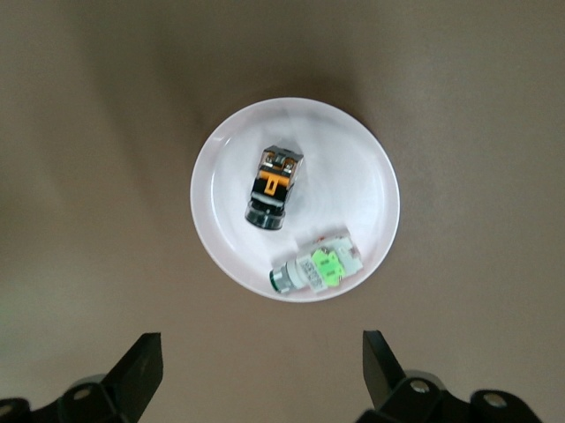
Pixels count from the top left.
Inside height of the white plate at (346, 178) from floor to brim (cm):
1.3 centimetres
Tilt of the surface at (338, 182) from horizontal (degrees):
3 deg
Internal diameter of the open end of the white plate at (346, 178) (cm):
17.6 centimetres
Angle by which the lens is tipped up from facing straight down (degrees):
22 deg
